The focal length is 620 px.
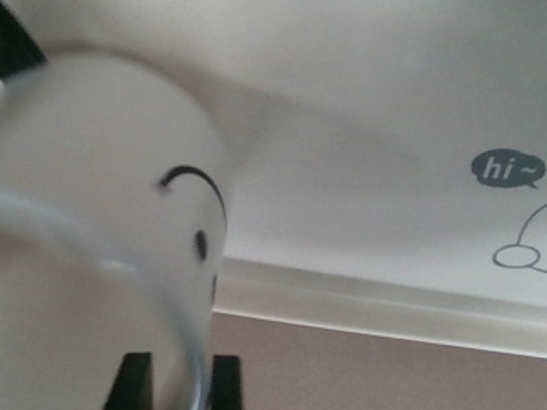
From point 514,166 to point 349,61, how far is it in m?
0.075

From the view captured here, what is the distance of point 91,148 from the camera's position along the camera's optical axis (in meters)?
0.141

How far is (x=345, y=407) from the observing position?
30.5 cm

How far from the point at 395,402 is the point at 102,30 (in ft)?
0.726

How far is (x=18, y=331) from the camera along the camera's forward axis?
0.615ft

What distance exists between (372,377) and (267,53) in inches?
6.64

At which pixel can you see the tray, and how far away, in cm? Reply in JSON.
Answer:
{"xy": [341, 30], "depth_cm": 19.1}

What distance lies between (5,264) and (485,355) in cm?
21.0

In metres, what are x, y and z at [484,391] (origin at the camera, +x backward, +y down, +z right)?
(-0.305, 0.088, 0.099)

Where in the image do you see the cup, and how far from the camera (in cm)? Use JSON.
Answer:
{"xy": [72, 205], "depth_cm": 12.4}

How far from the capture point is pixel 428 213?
0.237 m

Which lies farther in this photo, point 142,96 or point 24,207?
point 142,96

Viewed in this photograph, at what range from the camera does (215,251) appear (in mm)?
177

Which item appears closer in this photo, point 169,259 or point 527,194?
point 169,259

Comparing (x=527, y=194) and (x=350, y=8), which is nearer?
(x=350, y=8)

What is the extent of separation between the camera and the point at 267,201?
0.746 feet

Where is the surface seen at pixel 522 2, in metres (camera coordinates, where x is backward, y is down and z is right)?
(-0.190, -0.061, 0.075)

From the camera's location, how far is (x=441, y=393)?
303 mm

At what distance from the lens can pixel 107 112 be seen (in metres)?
0.156
